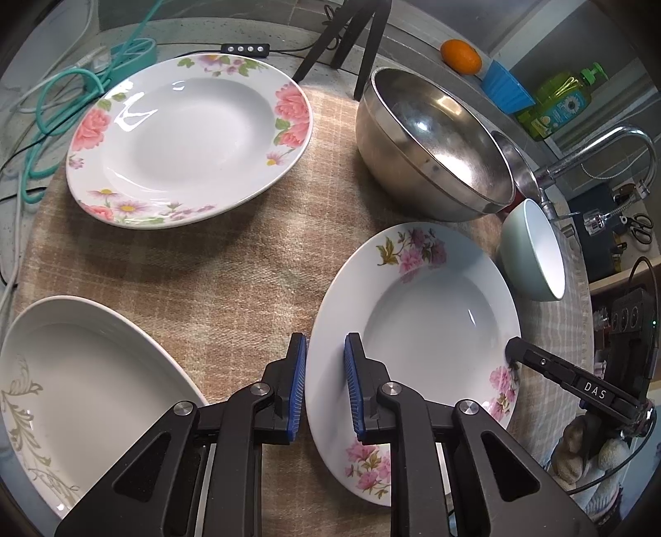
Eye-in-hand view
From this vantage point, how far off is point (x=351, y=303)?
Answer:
13 cm.
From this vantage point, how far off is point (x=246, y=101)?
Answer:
16 cm.
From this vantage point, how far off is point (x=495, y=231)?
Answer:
24 cm.
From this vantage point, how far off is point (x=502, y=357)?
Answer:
17 cm.
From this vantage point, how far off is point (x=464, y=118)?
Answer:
19 cm.
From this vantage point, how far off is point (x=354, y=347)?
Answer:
11 cm.
